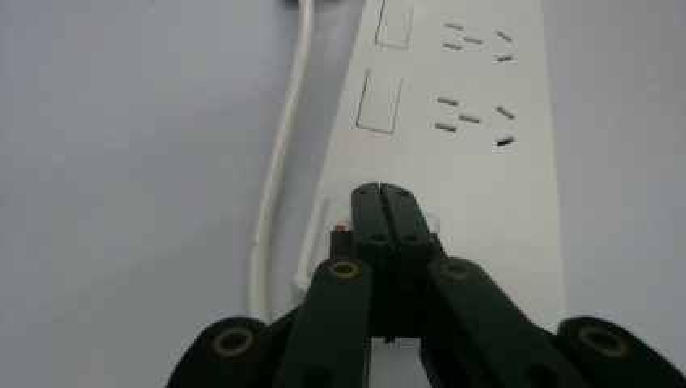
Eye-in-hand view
[request] I'm curious how wide the switch at pixel column 374, row 117 is. [centimetres]
[reply] 1.4 cm
[request] How far into the scene is the switch at pixel column 374, row 117, counting from the camera?
Options: 116.5 cm | 56.1 cm | 27.1 cm | 13.0 cm
[reply] 13.0 cm
[request] Estimate the camera's range to the white power strip at pixel column 442, row 133.
Options: 13.0 cm | 25.0 cm
[reply] 13.0 cm
